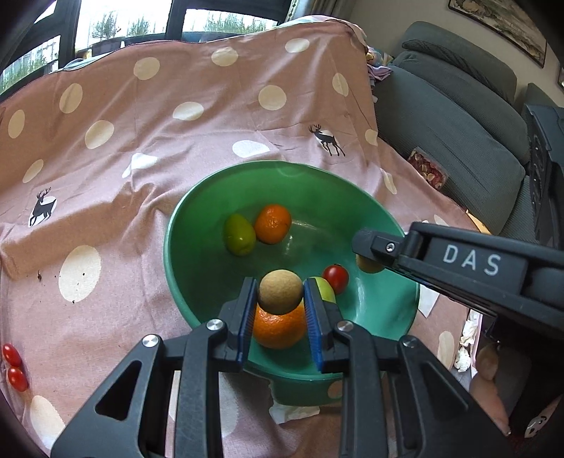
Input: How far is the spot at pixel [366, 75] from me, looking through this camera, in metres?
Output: Around 0.475 metres.
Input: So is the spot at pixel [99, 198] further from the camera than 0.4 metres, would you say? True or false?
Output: False.
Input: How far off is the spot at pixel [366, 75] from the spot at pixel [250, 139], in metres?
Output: It's about 0.419 metres.
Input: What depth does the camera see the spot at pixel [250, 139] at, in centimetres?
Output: 39.5 centimetres.
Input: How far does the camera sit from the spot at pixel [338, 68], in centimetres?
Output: Its depth is about 44.2 centimetres.
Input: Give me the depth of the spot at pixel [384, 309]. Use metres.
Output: Estimated at 0.169 metres.
